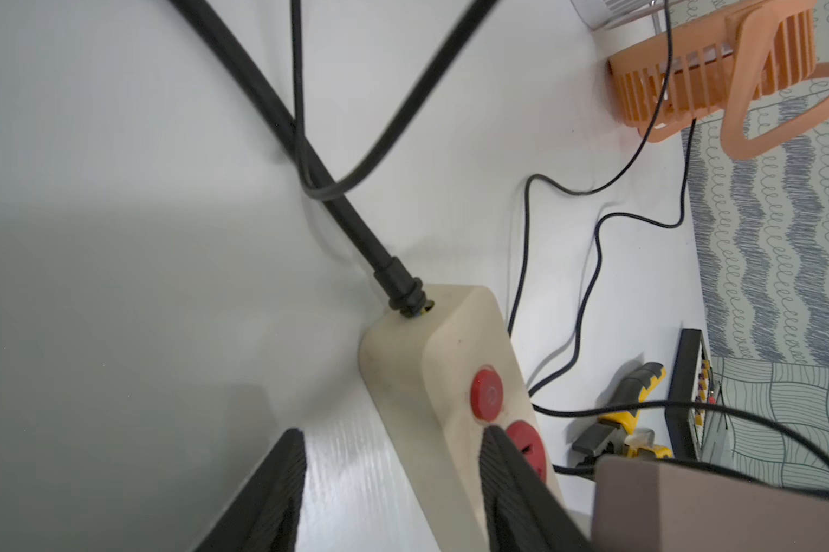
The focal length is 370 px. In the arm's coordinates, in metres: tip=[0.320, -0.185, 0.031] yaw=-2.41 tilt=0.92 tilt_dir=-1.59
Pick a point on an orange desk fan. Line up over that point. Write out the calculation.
Orange desk fan: at (745, 50)
Where the gripper would land: (338, 423)
Gap right in the picture ~ 0.266 m
Gap up in the picture ~ 0.195 m
Picture right, in the arm's axes = (cos(yaw), sin(yaw)) = (cos(-2.41), sin(-2.41)) = (-0.744, -0.668)
Picture up, in the arm's axes = (-sin(yaw), cos(yaw)) = (0.668, -0.744)
Move = gap right * picture right + gap up * picture up = 0.266 * (-0.744, -0.668) + 0.195 * (0.668, -0.744) = (-0.068, -0.323) m
New position = tip + move = (0.320, -0.185) + (-0.068, -0.323) = (0.252, -0.508) m
Distance to move = sqrt((-0.068)**2 + (-0.323)**2) = 0.330 m
Lined up before the move (within 0.02 m)? 0.330 >= 0.02, so no
